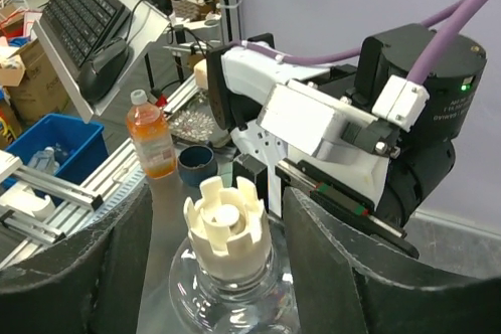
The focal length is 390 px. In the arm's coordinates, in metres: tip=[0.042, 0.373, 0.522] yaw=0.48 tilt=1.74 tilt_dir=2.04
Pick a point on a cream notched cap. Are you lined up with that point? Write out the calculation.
Cream notched cap: pixel (225, 223)
Where the gripper would land if lowered straight down: (219, 201)
Gap right in the image ≈ 0.003 m
Gap up in the image ≈ -0.011 m
Image right, in the arm's axes = (cos(yaw), sin(yaw)) = (cos(0.48), sin(0.48)) = (0.887, 0.462)
Image up, in the arm's axes = (-sin(yaw), cos(yaw)) = (-0.462, 0.887)
Move = gap right × image right + gap up × image up = 0.003 × (0.887, 0.462) + (-0.011) × (-0.462, 0.887) = (0.008, -0.008) m
Goal = tip + move = (0.042, 0.373) + (0.008, -0.008) = (0.050, 0.365) m
Distance to move = √(0.008² + (-0.008)²) = 0.011 m
Lined up (within 0.02 m)? 0.011 < 0.02, so yes
